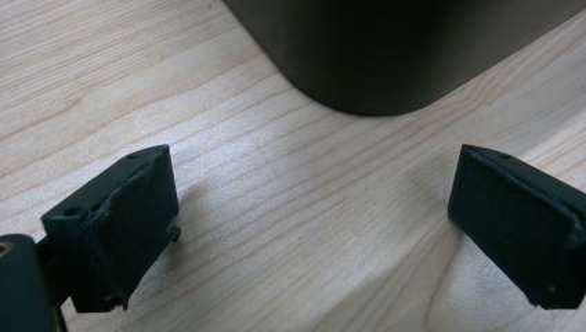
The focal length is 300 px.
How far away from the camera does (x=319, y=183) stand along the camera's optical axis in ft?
0.329

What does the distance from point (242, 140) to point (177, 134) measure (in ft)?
0.077

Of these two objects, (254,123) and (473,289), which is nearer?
(473,289)

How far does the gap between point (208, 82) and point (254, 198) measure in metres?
0.051

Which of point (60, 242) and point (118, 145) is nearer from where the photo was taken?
point (60, 242)

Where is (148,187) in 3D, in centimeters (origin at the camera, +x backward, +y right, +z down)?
(-7.4, -3.6, 0.5)

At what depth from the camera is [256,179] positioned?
0.330 ft

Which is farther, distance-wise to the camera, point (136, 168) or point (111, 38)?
point (111, 38)

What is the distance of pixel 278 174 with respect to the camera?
0.332ft

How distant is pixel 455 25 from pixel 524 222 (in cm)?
4.7

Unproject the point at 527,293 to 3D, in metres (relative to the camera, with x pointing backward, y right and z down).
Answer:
(-0.064, 0.050, 0.027)

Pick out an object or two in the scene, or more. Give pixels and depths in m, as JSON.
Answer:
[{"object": "dark compartment tray", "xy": [387, 56], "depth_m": 0.079}]

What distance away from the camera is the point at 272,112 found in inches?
4.36

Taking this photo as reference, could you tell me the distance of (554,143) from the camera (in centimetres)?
10.8

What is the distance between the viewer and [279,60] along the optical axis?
0.363 ft

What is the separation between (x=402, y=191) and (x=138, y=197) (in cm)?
7.8

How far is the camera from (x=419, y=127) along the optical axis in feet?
0.359

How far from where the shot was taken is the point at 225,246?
9.2 centimetres
